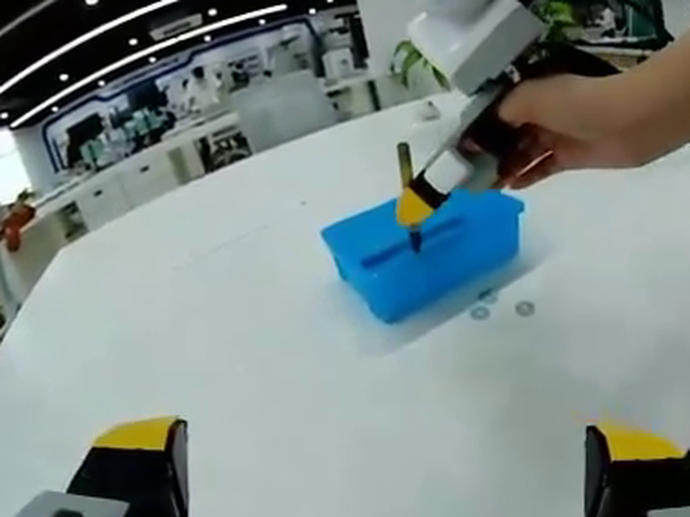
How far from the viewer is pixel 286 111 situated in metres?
1.684

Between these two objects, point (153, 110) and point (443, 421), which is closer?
point (443, 421)

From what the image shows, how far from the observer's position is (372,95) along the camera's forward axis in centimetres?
375.3

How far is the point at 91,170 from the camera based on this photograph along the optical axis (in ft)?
14.610

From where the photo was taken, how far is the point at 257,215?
644 mm

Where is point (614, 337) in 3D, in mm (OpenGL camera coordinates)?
(196, -62, -228)

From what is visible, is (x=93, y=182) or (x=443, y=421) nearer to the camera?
(x=443, y=421)

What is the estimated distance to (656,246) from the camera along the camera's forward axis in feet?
0.939

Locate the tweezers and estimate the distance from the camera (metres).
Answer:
(414, 233), 0.311 metres

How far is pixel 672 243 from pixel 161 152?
274.5cm

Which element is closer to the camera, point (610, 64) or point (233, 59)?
point (610, 64)

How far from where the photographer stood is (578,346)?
235 mm

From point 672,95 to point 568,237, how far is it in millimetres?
245

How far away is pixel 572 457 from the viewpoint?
6.72 inches

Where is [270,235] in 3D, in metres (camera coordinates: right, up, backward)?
(-0.110, 0.032, -0.555)

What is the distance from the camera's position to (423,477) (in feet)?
0.645

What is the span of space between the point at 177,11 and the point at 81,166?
2487mm

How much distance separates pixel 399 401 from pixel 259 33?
5389mm
